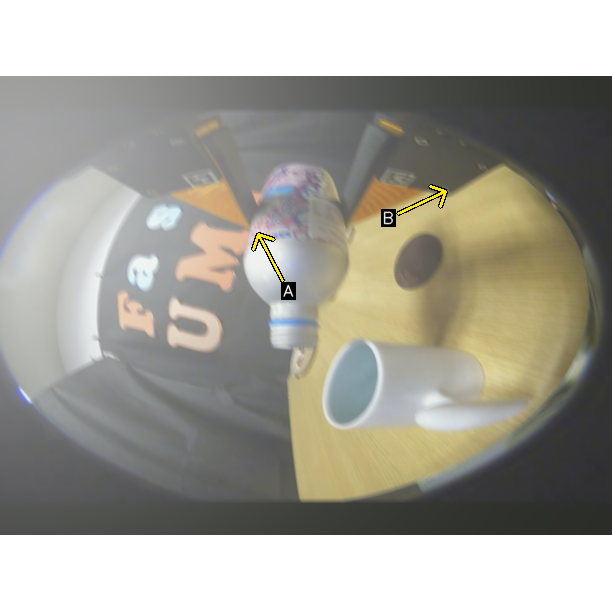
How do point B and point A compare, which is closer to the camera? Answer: point B
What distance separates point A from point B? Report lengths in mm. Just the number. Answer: 109
